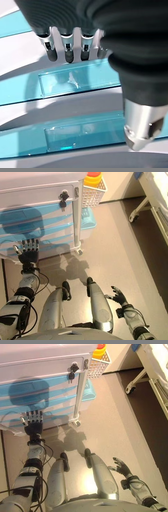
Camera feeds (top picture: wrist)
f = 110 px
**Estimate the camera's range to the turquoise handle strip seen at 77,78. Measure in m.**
0.121 metres

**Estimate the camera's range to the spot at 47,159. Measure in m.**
0.089 metres

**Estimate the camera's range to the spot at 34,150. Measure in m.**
0.090 metres

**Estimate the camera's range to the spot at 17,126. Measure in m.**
0.115 metres

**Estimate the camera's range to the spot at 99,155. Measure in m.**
0.097 metres

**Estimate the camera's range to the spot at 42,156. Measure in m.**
0.089 metres

